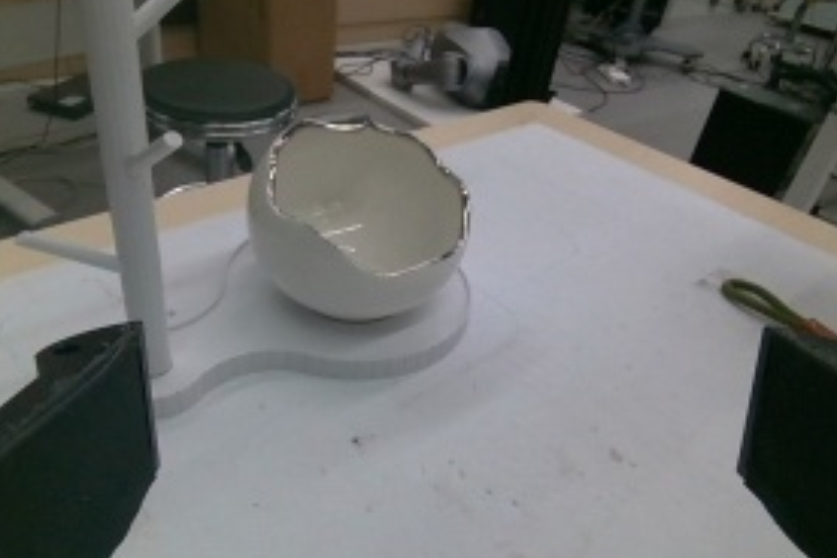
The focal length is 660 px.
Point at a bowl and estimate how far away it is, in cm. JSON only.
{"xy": [359, 235], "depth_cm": 45.0}
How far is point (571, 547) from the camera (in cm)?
32.2
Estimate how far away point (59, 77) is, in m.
2.301
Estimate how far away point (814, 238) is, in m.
0.637
